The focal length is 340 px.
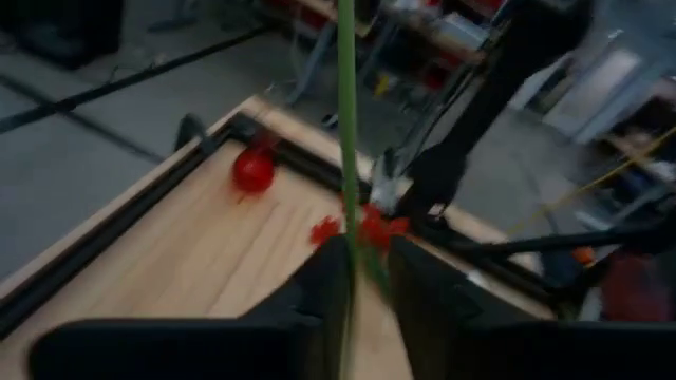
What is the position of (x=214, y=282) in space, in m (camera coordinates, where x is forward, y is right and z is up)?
(0.405, -0.149, -0.106)

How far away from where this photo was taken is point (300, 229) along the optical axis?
537mm

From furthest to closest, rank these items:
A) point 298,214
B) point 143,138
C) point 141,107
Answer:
point 141,107
point 143,138
point 298,214

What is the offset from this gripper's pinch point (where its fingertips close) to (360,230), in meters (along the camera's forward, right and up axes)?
(0.447, 0.023, -0.042)

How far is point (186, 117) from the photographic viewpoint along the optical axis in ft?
1.84

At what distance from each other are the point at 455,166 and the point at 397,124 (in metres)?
3.12

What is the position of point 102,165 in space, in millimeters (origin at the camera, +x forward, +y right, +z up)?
(1535, -1077, 127)

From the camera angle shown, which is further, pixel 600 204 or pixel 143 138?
pixel 600 204

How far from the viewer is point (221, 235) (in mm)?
458

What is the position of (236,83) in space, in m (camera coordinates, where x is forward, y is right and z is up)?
(2.705, -0.828, 0.868)

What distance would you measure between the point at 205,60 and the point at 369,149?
59.64 inches

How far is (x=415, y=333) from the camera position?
80mm

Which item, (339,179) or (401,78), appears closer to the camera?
(339,179)

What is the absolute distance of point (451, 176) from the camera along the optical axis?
574 mm

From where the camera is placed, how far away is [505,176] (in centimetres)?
391.9

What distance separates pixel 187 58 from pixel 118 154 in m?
1.35

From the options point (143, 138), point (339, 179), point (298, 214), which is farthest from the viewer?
point (143, 138)

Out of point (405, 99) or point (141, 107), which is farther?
point (405, 99)

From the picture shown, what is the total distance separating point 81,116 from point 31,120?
0.662 feet

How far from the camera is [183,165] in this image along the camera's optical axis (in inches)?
20.05

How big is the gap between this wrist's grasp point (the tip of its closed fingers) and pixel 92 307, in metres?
0.34

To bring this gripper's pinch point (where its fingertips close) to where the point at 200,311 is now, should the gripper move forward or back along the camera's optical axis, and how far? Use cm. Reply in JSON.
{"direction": "forward", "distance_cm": 26.1}

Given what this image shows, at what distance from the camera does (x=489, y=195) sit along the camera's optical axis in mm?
3289

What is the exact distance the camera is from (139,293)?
35.5cm

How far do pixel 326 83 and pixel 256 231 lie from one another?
10.053 ft

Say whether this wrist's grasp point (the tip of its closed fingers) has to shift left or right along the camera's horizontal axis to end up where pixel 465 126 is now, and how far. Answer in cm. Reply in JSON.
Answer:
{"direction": "right", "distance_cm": 18.0}

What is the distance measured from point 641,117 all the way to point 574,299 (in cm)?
577.7
